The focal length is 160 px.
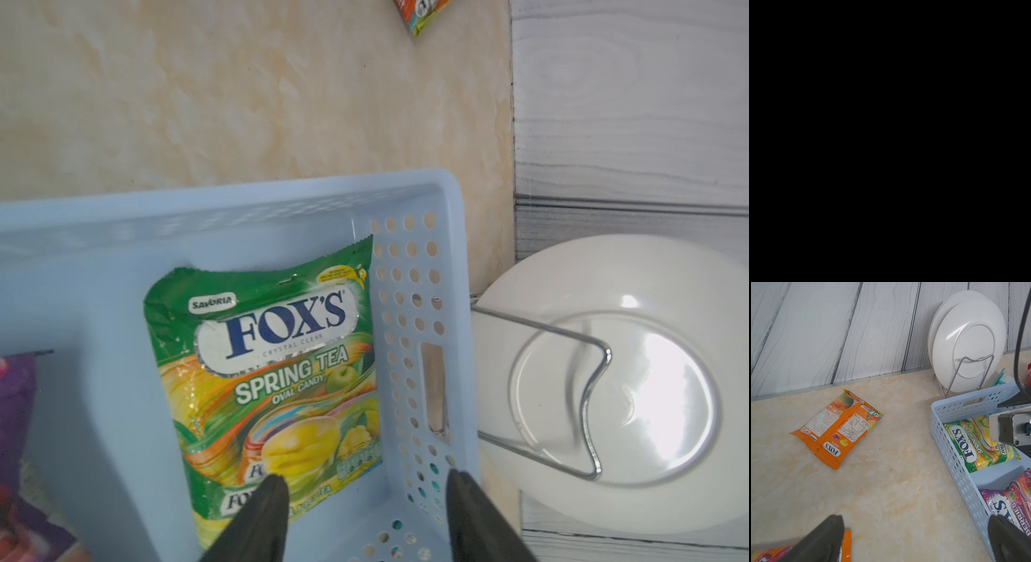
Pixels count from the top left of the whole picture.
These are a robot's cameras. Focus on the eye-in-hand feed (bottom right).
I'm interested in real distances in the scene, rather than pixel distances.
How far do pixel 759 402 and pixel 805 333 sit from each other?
0.667 feet

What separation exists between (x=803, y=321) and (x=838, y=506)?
0.373m

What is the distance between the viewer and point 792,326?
14.96 inches

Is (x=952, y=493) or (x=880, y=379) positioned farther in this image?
(x=880, y=379)

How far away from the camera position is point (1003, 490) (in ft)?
0.895

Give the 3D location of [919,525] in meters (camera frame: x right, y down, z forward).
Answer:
(0.053, 0.179, 0.277)

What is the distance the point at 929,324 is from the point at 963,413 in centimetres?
25.8

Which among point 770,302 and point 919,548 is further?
point 770,302

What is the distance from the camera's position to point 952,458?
11.58 inches

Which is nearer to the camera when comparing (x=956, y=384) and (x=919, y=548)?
(x=919, y=548)

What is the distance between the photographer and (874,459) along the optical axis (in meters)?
0.350

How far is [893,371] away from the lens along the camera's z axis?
0.522m

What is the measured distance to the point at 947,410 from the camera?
347mm

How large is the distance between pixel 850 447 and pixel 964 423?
0.884 ft

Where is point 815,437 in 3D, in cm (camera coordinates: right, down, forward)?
(-16.0, 3.3, 36.5)

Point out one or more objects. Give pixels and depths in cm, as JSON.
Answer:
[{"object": "basket", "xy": [955, 408], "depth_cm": 35.2}]

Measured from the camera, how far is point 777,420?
41.4cm

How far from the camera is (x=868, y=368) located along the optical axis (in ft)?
1.621
